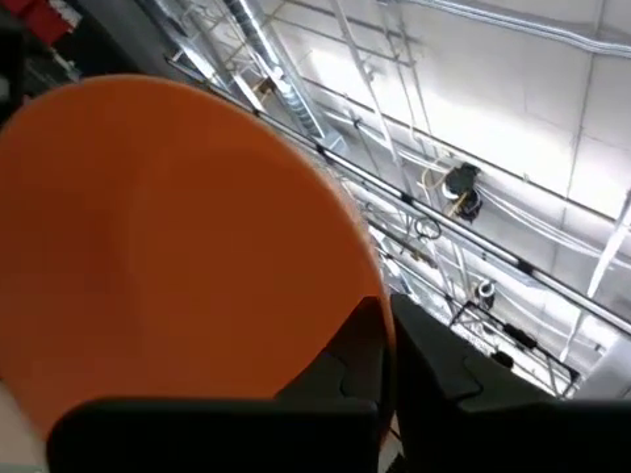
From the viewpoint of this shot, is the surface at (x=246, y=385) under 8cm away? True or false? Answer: False
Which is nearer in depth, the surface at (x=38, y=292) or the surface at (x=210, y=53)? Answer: The surface at (x=38, y=292)
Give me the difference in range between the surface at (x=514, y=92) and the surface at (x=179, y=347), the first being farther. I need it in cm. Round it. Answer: 282cm
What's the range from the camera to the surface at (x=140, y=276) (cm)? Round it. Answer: 15cm
